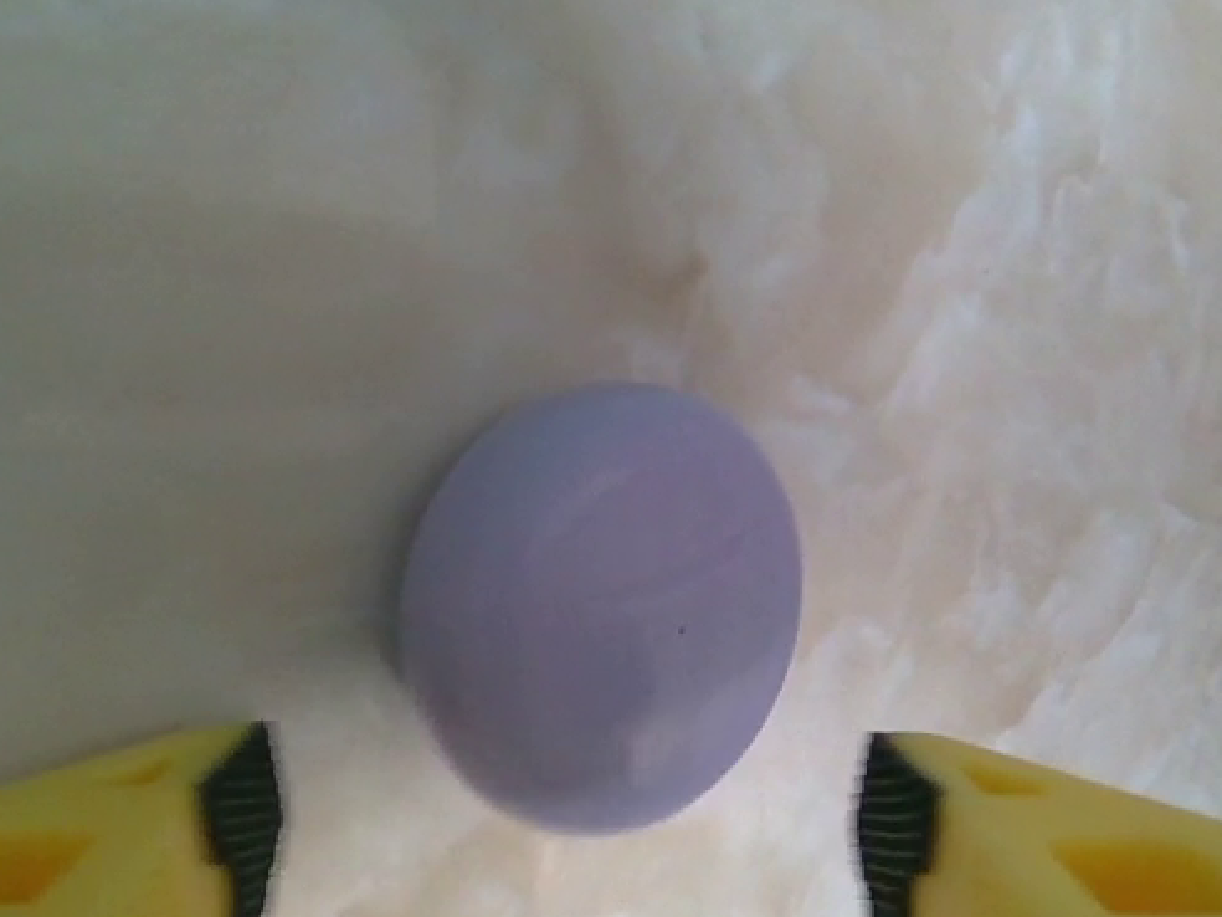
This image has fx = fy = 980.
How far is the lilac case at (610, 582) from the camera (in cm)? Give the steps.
Real span ≈ 4.7 cm
Edges: (499, 805), (701, 401)
Apparent span = √((701 − 499)² + (805 − 401)²) = 452 px
Depth = focal length × real span / apparent span = 980 × 4.7 / 452 = 10.2 cm
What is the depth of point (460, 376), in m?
0.11
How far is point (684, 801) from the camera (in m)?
0.11
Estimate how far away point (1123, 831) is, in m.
0.07
